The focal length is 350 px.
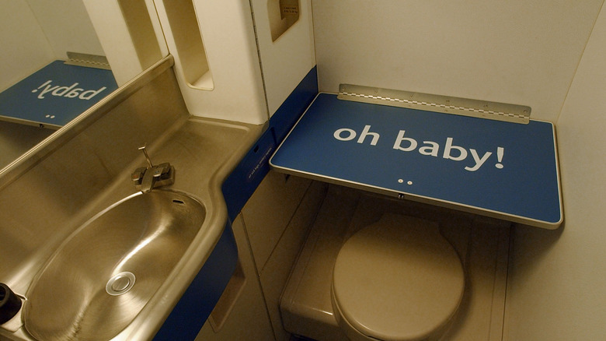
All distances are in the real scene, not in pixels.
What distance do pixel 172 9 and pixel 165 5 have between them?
1.2 inches

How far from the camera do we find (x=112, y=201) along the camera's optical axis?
90 centimetres

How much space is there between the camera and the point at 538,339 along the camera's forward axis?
87 centimetres

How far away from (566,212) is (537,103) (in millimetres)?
448

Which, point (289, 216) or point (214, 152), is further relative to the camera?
point (289, 216)

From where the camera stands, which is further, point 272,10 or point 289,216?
point 289,216

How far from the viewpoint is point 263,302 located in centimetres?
128

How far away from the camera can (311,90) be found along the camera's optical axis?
4.55 ft

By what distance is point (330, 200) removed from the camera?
1.77m

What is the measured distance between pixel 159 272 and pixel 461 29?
1.14 meters

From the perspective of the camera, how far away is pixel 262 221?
117 cm

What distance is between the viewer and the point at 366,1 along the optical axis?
1.17 metres

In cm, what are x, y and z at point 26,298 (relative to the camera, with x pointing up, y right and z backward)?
(-25, -55, -70)

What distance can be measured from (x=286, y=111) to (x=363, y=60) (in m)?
0.36

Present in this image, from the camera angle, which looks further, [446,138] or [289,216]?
[289,216]

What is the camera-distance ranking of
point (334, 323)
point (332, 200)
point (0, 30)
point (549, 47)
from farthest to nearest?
point (332, 200), point (334, 323), point (549, 47), point (0, 30)

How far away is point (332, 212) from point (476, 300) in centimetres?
71

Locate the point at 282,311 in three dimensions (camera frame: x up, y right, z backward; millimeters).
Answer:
(-565, -83, -1409)

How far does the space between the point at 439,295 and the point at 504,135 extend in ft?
1.85

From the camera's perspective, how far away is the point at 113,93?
927 mm

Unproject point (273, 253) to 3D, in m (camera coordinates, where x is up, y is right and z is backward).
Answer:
(-0.31, -0.11, -1.29)

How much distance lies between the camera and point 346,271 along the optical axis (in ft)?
4.12

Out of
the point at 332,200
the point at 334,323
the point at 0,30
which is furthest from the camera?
the point at 332,200
